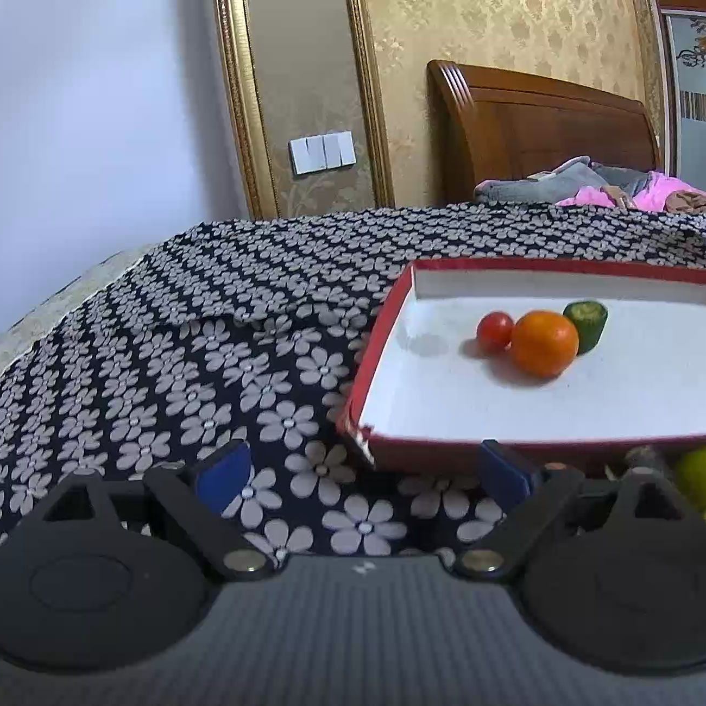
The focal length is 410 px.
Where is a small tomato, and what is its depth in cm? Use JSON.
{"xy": [495, 332], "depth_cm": 25.7}
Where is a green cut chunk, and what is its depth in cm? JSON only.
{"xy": [586, 323], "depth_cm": 23.7}
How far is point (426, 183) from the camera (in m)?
1.186
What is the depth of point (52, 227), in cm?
70.8
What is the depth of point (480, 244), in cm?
45.7
